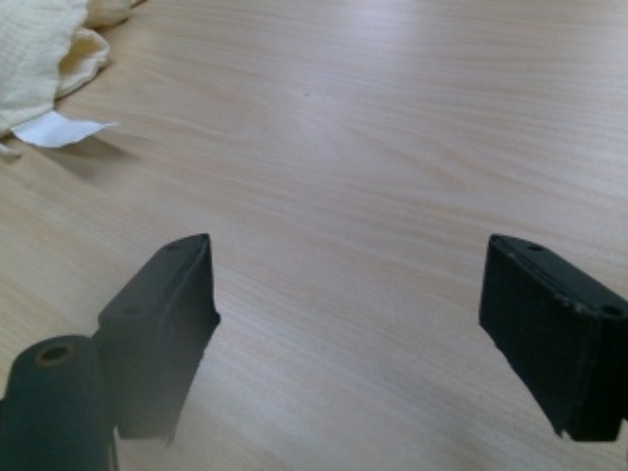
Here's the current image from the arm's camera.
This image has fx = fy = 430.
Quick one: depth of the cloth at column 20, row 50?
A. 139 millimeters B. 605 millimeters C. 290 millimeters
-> C.
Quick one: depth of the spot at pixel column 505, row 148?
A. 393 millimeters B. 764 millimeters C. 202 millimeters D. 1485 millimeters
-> C.
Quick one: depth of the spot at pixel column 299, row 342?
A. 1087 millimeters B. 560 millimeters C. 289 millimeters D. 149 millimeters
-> D.
